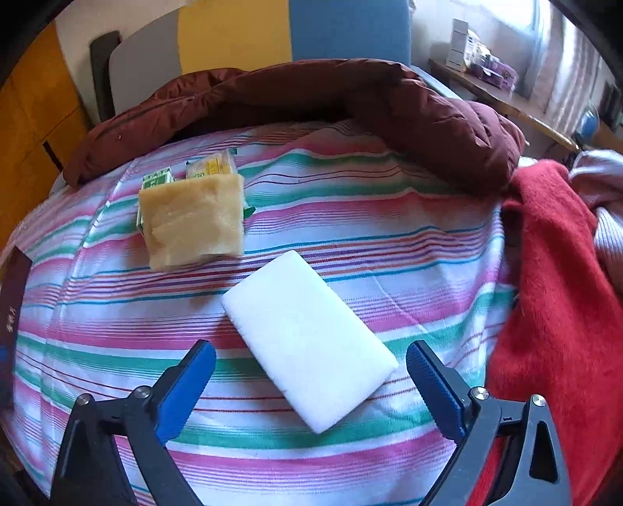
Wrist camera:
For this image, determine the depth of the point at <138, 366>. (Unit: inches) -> ~5.0 inches.
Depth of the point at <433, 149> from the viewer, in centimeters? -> ~17.0 centimeters.
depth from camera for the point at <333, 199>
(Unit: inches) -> ~7.6 inches.
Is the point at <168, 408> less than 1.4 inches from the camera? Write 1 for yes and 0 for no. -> 0
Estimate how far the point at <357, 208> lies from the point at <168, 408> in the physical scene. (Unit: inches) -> ~7.2 inches.
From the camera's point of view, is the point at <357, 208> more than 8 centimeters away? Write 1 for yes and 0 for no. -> 1
